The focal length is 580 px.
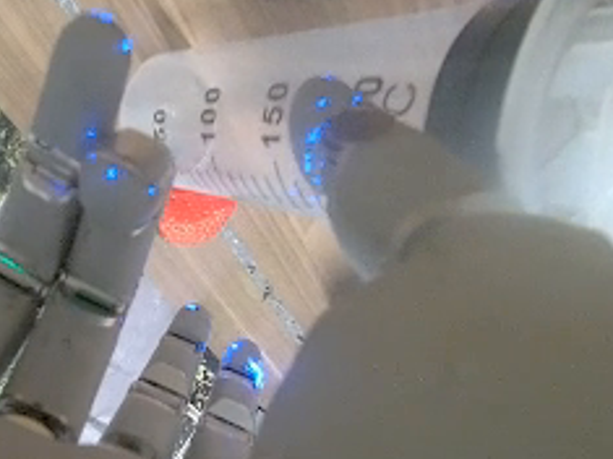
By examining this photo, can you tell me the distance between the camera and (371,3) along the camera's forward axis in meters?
0.190

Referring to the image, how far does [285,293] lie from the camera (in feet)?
1.337

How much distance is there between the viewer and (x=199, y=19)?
0.782 feet

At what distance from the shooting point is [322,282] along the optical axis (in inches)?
14.31

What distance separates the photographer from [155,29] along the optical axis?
26.1 cm

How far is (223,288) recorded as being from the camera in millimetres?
487
